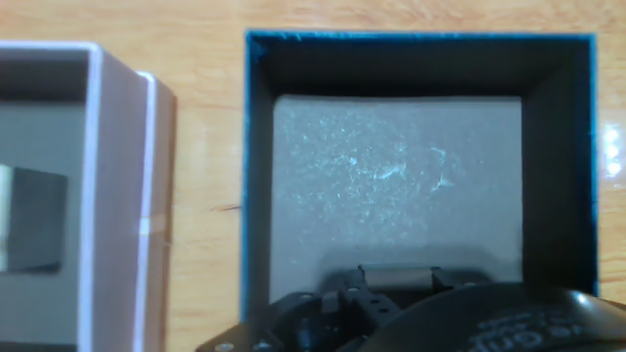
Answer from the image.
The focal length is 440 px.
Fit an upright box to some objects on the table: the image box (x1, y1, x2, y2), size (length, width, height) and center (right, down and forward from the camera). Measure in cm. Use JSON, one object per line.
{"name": "blue square box", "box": [242, 30, 598, 318], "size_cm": [14.8, 12.0, 7.6], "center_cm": [4.5, 0.2, 22.1]}

